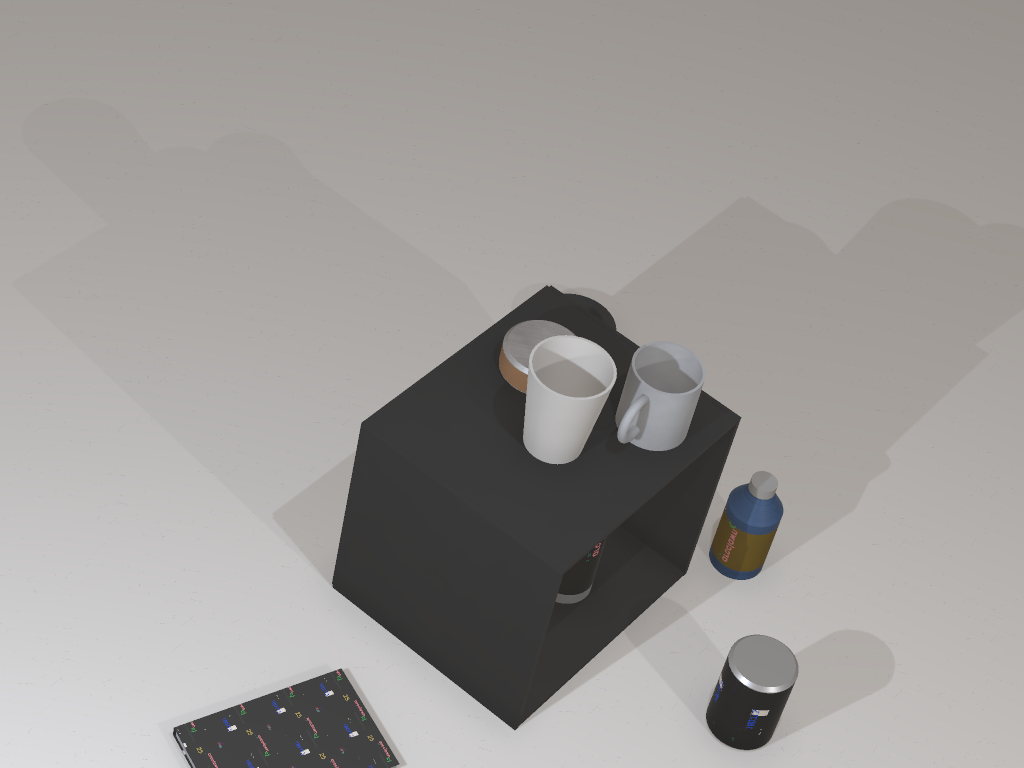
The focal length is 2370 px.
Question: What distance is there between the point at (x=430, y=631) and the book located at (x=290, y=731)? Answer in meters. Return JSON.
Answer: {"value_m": 0.18}

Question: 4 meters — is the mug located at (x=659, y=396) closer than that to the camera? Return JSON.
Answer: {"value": true}

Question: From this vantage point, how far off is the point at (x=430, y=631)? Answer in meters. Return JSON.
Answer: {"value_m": 2.46}

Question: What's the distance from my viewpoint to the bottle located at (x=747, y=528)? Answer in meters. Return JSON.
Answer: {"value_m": 2.59}

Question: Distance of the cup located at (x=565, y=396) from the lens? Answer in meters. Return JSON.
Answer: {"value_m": 2.28}

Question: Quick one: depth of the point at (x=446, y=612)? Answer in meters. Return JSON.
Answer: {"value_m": 2.43}

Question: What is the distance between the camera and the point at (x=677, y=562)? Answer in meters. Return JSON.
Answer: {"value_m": 2.63}

